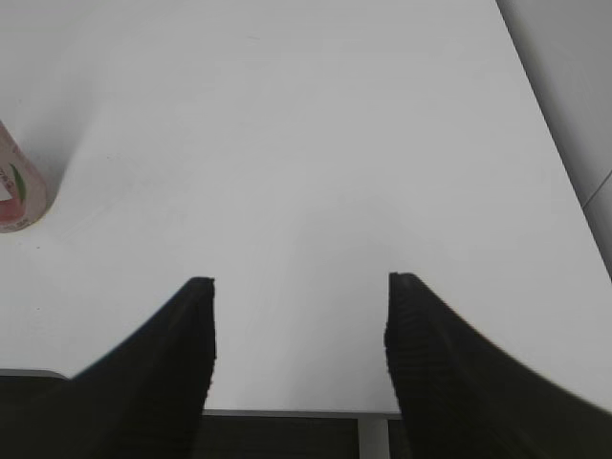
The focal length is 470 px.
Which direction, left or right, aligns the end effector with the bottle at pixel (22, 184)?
For the bottle at pixel (22, 184), it's left.
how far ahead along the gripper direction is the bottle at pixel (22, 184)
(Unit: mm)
Around 266 mm forward.
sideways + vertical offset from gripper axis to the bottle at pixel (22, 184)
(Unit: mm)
It's 224 mm left and 66 mm down.
